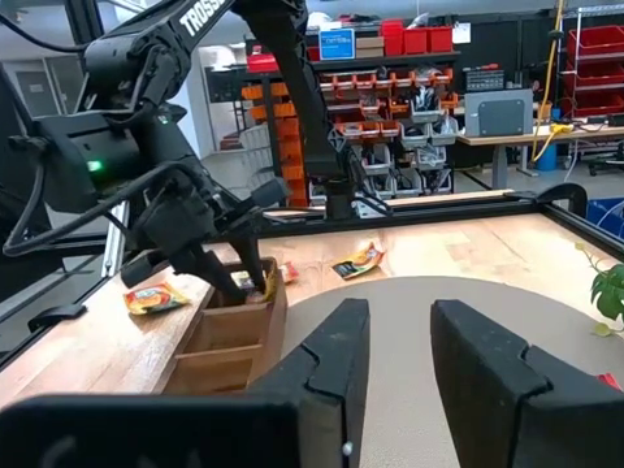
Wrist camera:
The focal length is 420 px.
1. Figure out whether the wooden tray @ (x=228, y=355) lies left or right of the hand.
left
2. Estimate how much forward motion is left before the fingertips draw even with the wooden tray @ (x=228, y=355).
18.9 centimetres
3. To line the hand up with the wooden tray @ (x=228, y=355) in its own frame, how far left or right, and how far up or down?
11.8 centimetres left, then 15.5 centimetres down
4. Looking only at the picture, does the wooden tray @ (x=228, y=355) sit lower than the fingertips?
yes
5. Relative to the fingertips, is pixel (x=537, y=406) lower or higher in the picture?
lower
